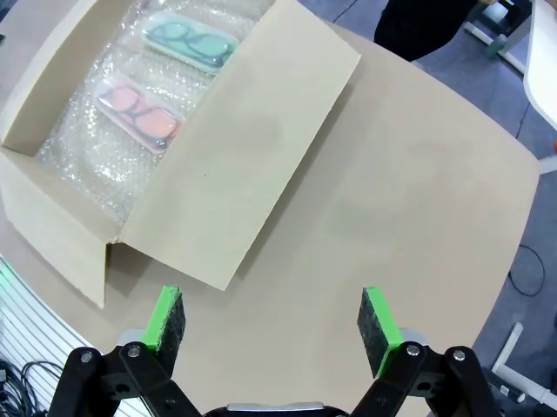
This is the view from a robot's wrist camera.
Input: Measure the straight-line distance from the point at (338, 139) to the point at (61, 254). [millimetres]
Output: That's roughly 388mm.
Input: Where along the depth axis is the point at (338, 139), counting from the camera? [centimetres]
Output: Its depth is about 40cm.
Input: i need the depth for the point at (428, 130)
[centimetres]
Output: About 39cm.
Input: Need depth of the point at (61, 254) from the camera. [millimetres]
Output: Roughly 328mm.
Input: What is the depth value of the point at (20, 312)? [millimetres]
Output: I'd estimate 528mm.
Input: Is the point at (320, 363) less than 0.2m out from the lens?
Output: No.
